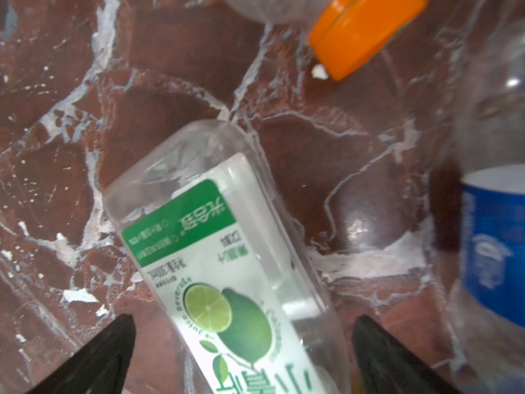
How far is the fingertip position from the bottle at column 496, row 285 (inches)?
3.7 in.
